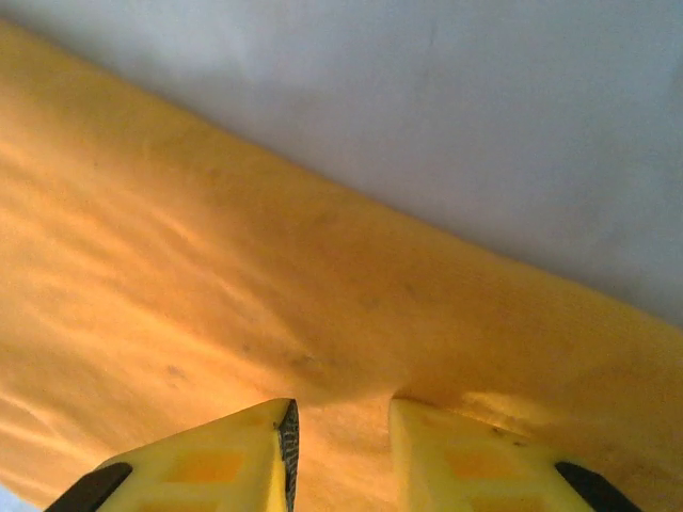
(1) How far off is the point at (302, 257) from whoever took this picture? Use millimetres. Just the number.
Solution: 78
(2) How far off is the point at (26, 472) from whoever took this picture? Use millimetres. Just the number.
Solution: 161
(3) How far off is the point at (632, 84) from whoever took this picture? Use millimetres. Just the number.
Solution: 51
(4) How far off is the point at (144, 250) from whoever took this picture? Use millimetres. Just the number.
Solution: 89
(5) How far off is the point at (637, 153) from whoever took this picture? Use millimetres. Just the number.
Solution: 54
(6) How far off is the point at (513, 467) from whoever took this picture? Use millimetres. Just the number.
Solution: 63
